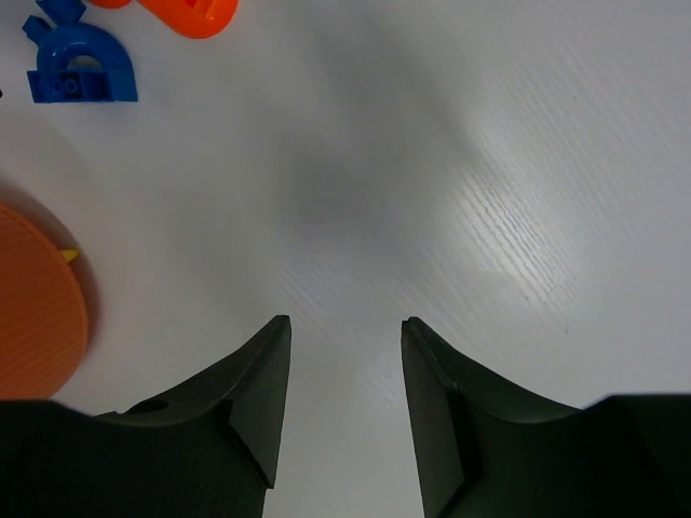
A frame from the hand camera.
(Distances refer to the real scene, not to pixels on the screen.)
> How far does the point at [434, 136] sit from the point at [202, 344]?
Measured point to point, the point at [202, 344] and the point at [434, 136] are 19.5 centimetres apart.
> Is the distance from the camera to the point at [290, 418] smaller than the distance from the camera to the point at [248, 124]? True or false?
false
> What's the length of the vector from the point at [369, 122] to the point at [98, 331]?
As the crow flies, the point at [369, 122] to the point at [98, 331] is 22.9 centimetres.
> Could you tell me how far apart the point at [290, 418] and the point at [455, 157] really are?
From the point at [290, 418] to the point at [455, 157] it is 19.9 centimetres.
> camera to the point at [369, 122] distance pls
Relative to the camera, the point at [369, 122] sits at a depth of 22.2 centimetres.
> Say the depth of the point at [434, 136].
The scene depth at the point at [434, 136] is 21.9 centimetres.
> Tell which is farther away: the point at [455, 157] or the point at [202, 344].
Between the point at [455, 157] and the point at [202, 344], the more distant from the lens is the point at [202, 344].
